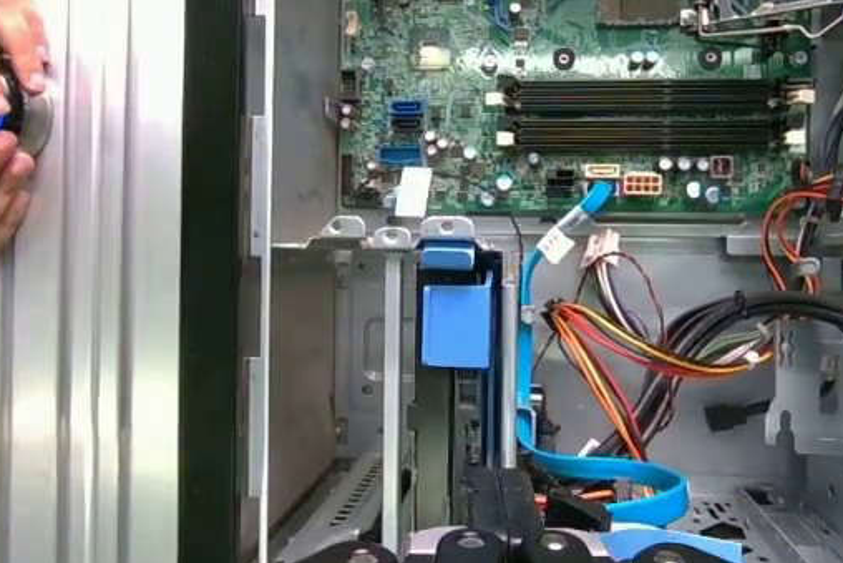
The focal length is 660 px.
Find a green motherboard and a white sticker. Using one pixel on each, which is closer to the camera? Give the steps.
Green motherboard: at (526, 58), depth ~ 34.8 cm
White sticker: at (412, 200), depth ~ 29.2 cm
Comparison: 29.2 < 34.8
Closer to the camera: white sticker
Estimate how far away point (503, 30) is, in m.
0.346
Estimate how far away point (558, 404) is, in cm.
35.8
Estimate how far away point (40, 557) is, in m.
0.396
